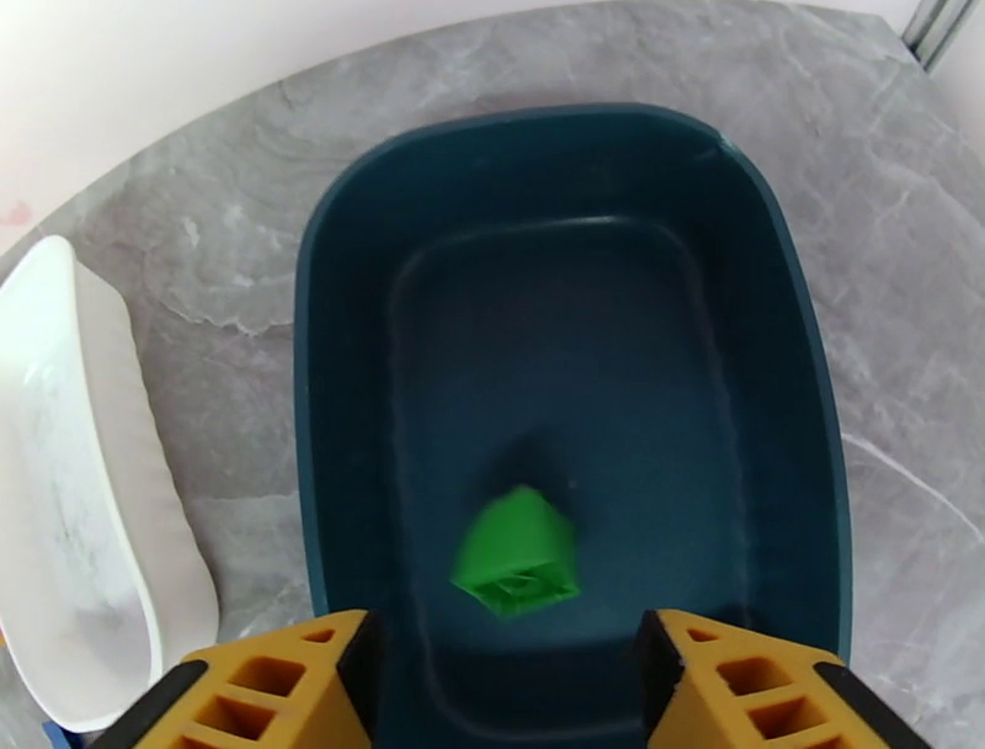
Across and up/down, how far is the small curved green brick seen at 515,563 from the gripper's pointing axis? 0.001 meters right / 0.040 meters down
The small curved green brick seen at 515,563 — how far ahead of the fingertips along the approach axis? 0.055 meters
